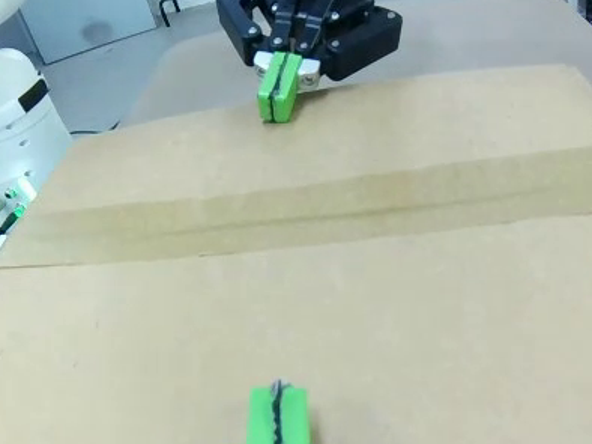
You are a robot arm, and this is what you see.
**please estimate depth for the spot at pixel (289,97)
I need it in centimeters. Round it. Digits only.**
30

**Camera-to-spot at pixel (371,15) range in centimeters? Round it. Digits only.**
32

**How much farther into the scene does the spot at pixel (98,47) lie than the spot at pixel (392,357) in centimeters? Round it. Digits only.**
309

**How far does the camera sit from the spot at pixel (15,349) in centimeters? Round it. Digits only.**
19

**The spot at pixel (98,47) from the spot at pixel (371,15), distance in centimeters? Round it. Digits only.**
335

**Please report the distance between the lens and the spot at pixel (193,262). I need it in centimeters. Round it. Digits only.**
21

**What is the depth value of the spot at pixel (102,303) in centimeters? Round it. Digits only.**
20

